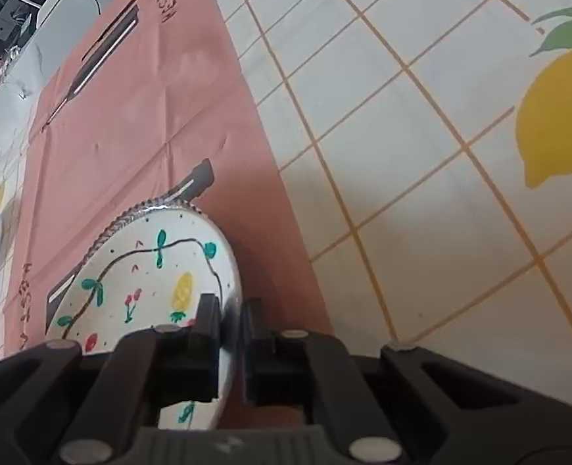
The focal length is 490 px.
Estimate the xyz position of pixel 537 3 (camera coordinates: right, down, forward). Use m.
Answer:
(0.092, -0.078, 0.146)

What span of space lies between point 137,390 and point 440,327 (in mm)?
93

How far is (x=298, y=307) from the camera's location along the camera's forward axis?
17.3cm

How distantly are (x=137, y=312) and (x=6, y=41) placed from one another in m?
1.86

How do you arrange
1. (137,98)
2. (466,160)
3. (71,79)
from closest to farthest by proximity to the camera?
(466,160) < (137,98) < (71,79)

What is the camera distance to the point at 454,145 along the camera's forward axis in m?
0.15

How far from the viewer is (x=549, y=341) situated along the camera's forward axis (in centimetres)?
11.3

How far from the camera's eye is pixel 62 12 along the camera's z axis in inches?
52.66

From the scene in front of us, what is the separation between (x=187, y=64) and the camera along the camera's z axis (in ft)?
0.98

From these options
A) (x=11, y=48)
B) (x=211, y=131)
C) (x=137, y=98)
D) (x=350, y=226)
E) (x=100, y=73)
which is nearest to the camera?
(x=350, y=226)

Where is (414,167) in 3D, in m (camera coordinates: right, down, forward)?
(0.044, -0.021, 0.162)

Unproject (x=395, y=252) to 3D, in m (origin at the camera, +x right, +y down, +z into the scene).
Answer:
(0.035, 0.007, 0.155)

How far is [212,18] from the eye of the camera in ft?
0.99

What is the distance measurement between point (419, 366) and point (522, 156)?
0.08 meters

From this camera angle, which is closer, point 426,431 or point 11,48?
point 426,431

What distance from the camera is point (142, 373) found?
0.08 metres

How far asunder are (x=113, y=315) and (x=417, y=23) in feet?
0.58

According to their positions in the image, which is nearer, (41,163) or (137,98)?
(137,98)

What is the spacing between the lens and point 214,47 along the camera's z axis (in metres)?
0.28

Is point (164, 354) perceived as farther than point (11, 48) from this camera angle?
No

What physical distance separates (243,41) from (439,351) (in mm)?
205

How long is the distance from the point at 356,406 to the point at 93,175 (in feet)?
1.01

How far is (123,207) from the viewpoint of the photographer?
28.5cm
